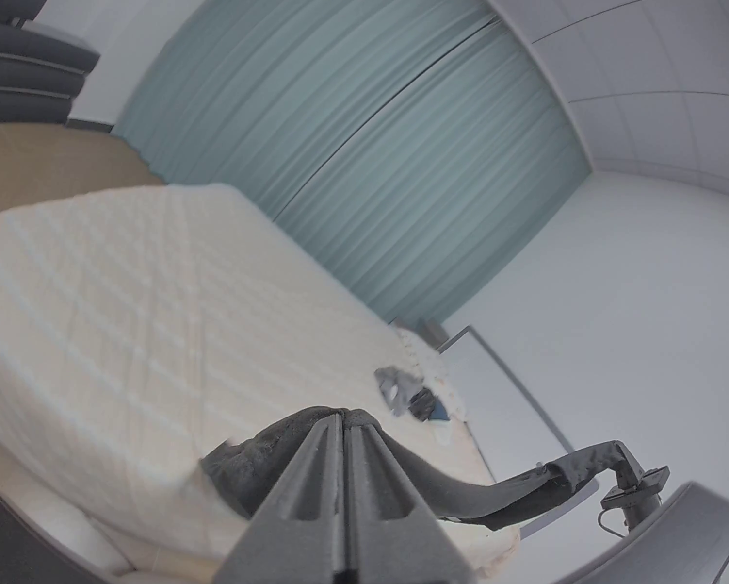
camera distance point <395, 292> minus point <513, 386> = 0.71 meters
point <493, 80> range from camera = 1.49 meters
point <181, 134> distance from viewpoint = 1.35 meters
more remote of point <565, 220> and point <555, 412> = Point <565, 220>
straight-line distance point <493, 80> to point <181, 134> = 2.39 meters
